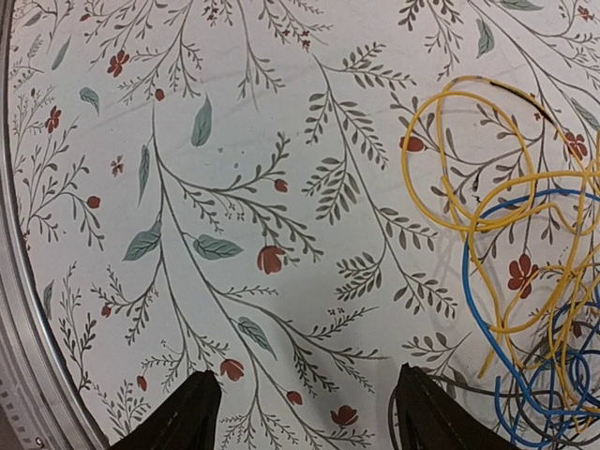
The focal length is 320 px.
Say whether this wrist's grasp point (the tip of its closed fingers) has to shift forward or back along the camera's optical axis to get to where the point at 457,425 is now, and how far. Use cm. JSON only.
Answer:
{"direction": "back", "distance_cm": 3.6}

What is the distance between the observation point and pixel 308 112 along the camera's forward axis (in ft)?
0.456

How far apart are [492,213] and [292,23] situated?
13.4 cm

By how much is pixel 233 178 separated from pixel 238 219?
0.062 ft

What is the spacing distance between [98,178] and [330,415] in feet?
0.567

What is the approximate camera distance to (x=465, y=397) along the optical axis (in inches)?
4.75

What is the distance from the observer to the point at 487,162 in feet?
0.414

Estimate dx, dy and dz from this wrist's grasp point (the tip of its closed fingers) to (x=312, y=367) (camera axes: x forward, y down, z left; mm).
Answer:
(39, 12, -4)

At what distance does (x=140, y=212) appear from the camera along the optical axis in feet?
0.487

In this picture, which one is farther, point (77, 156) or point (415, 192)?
point (77, 156)

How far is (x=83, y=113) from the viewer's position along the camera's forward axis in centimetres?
16.0

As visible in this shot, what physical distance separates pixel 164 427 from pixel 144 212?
0.113 meters

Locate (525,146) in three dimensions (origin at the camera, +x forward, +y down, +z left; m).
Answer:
(0.122, -0.036, -0.105)

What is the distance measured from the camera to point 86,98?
160mm

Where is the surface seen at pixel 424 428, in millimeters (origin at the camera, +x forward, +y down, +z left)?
(73, 59, -35)

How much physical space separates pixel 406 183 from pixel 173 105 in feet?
0.396

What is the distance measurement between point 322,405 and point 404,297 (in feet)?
0.204

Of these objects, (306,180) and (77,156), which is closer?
(306,180)

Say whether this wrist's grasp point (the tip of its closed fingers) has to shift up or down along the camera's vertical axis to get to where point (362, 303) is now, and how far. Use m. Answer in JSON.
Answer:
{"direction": "up", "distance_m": 0.018}

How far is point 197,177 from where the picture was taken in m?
0.145

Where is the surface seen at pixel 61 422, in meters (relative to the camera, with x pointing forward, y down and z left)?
(0.152, 0.142, 0.171)

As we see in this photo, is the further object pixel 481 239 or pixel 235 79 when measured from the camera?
pixel 235 79

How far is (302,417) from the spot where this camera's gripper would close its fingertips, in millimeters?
54

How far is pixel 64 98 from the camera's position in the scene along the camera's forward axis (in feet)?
0.540

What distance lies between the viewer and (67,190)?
0.158 meters
